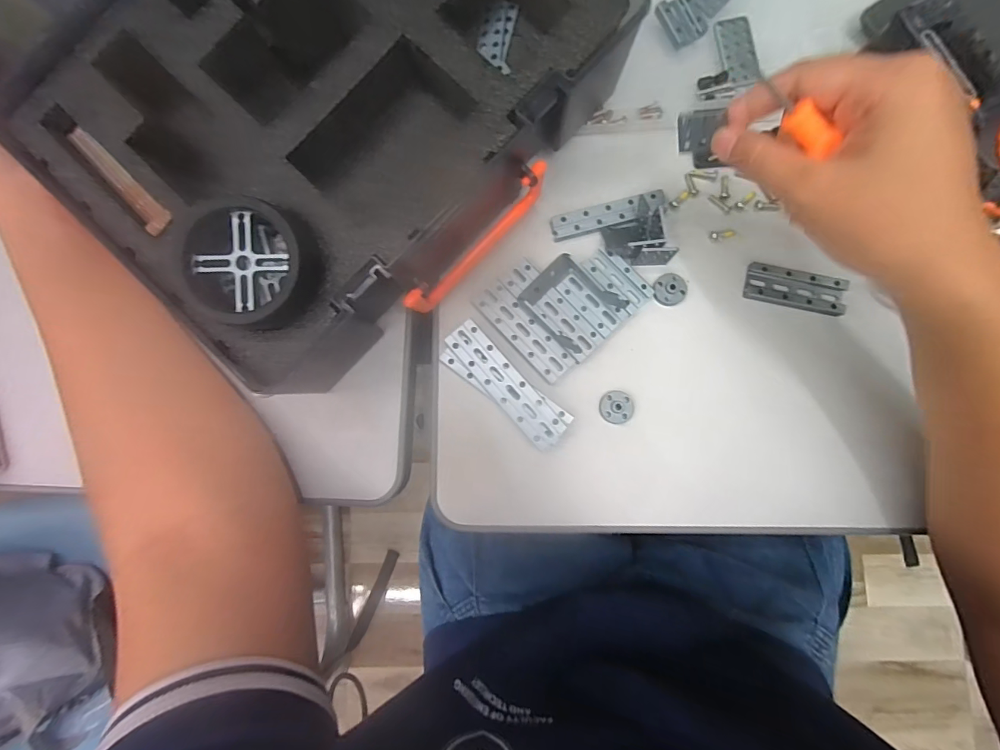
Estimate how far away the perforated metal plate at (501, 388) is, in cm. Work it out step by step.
Edge pixels: (449, 334), (559, 441)
Physical size ~ 10.1 cm
Size in the image = sqrt((559 - 449)**2 + (441 - 334)**2) = 153 px
Focal length ~ 440 px
Distance from the camera = focal length * physical size / size in the image = 440 * 10.1 / 153 = 29.0 cm
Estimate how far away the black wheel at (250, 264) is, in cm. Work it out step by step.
Edge pixels: (178, 261), (322, 261)
Physical size ~ 7.5 cm
Size in the image = 322 - 178 = 144 px
Distance from the camera = focal length * physical size / size in the image = 440 * 7.5 / 144 = 22.9 cm
